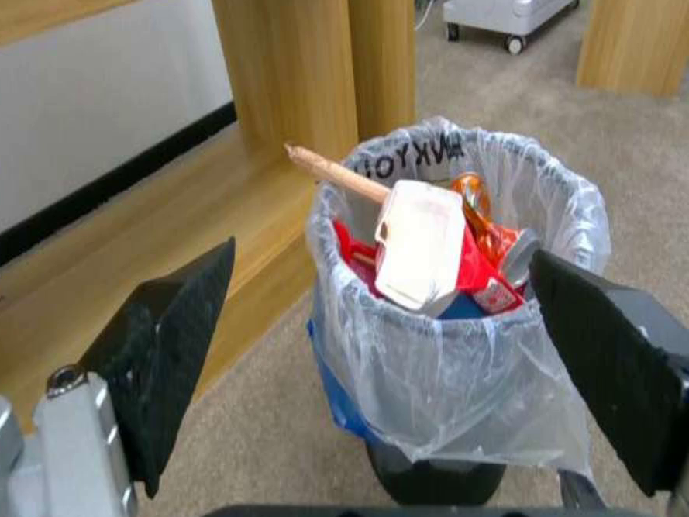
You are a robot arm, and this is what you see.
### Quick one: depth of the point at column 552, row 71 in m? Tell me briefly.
1.21 m or so.

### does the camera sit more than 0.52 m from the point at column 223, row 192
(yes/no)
yes

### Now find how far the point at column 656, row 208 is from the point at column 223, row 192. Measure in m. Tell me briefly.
Looks like 0.86 m.

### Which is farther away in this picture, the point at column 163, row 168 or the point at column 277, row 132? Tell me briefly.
The point at column 163, row 168, by depth.

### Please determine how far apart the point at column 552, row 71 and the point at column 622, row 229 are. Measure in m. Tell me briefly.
About 0.65 m, straight-line.

